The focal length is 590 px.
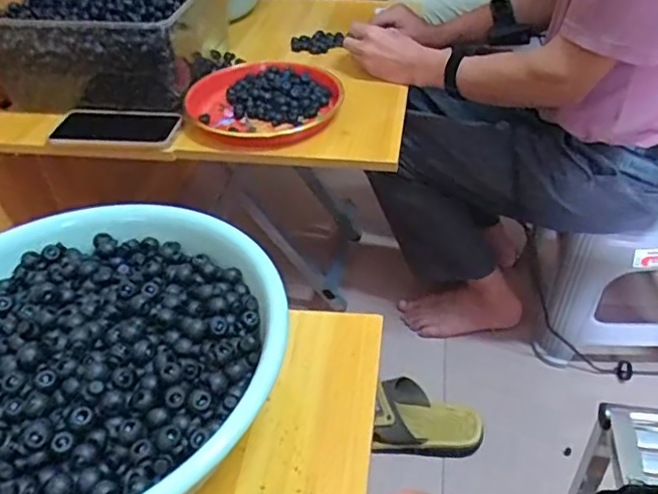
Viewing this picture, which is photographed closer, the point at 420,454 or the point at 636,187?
the point at 636,187

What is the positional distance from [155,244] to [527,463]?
0.740m

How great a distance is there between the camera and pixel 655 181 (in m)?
0.838

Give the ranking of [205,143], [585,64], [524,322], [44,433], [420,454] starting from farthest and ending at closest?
[524,322], [420,454], [205,143], [585,64], [44,433]

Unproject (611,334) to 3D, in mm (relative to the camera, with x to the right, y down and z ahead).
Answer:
(516, 161, 1055)

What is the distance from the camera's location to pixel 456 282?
115.1 centimetres

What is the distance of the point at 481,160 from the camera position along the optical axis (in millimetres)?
935

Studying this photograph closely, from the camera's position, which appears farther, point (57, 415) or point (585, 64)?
point (585, 64)

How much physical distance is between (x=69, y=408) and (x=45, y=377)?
33 millimetres

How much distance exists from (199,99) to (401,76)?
322 millimetres

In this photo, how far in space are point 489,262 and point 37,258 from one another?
825 millimetres

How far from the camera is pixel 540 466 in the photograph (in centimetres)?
97.8

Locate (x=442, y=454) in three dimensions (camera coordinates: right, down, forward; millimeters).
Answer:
(188, 341, 987)

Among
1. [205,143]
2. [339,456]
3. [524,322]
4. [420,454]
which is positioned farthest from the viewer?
[524,322]

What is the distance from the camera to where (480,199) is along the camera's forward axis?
3.253 ft

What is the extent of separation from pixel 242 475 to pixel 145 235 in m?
0.227

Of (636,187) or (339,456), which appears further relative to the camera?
(636,187)

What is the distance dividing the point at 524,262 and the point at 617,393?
0.964ft

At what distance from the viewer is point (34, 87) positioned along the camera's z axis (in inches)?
33.83

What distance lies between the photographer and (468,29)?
1009 millimetres

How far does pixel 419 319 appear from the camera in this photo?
47.42 inches

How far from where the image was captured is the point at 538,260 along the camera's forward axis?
1151 millimetres

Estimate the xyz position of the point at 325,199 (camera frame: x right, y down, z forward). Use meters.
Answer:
(-0.005, -0.108, 1.335)
